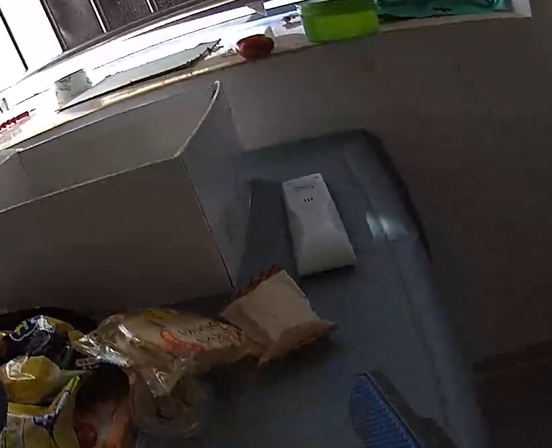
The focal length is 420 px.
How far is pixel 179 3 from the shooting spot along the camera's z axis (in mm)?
836

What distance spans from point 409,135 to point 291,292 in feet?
1.166

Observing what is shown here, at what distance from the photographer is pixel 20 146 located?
537mm

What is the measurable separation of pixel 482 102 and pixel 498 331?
471mm

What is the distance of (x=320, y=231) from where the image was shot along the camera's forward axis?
0.313 m

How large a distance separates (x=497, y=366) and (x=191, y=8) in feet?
3.409

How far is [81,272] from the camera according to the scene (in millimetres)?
310

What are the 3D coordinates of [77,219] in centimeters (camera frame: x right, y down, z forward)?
(-14.5, -0.5, 28.2)

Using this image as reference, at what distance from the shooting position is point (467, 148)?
549 millimetres

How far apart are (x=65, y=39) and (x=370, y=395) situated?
1052 mm

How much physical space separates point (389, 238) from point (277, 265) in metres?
0.096

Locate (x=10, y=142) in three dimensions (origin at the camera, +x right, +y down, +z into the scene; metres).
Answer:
(-0.417, -0.141, 0.561)

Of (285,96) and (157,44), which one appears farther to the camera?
(157,44)

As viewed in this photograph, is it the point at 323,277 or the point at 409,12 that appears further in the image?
the point at 409,12

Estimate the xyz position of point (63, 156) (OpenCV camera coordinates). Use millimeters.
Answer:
(-256, -88, 459)

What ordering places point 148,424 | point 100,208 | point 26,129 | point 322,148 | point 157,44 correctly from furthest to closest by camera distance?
point 157,44 > point 26,129 > point 322,148 > point 100,208 > point 148,424

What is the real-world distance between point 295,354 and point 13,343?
189 millimetres

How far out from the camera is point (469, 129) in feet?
1.754

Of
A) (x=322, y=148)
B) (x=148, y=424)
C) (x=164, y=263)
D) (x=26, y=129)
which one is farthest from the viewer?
(x=26, y=129)

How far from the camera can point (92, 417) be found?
0.219m

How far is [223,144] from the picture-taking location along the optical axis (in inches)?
14.25

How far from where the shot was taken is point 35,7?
2.633 feet

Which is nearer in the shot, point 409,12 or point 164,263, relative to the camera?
point 164,263
